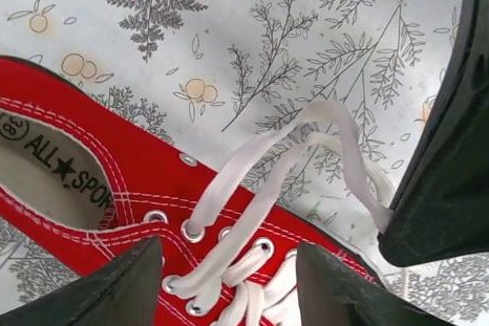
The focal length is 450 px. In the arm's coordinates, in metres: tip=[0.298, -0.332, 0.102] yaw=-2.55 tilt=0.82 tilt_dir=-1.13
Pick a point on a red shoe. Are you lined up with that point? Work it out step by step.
Red shoe: pixel (89, 182)
Where the gripper would land if lowered straight down: (213, 238)
Error right in the picture ≈ -0.053 m
Error up in the picture ≈ 0.021 m
Picture right, in the arm's axes = (cos(yaw), sin(yaw)) = (cos(-2.55), sin(-2.55)) = (-0.830, -0.558)
Picture up, in the arm's axes = (-sin(yaw), cos(yaw)) = (0.558, -0.830)
Move = error right · picture right + error up · picture up = -0.053 · (-0.830, -0.558) + 0.021 · (0.558, -0.830) = (0.056, 0.012) m
New position = tip + move = (0.298, -0.332) + (0.056, 0.012) = (0.354, -0.320) m
Distance to move = √(0.056² + 0.012²) = 0.057 m
Lined up (within 0.02 m)? 0.057 ≥ 0.02, so no
